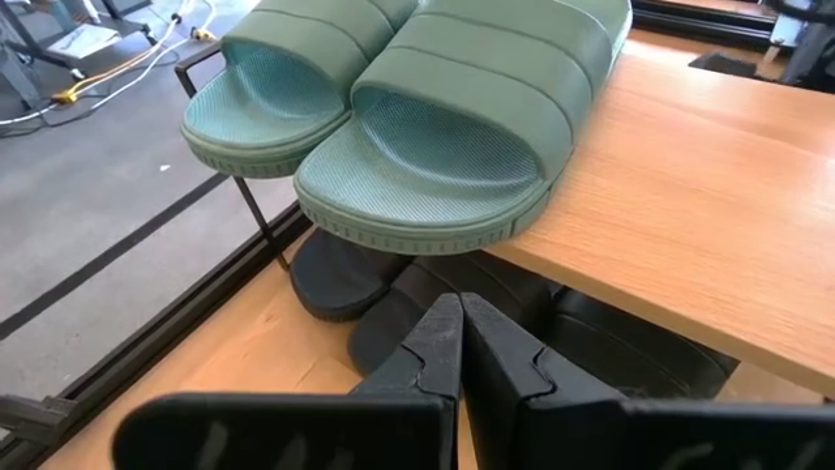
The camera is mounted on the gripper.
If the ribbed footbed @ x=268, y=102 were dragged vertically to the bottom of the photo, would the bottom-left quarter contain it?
yes

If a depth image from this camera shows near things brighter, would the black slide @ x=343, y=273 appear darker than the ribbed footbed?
yes

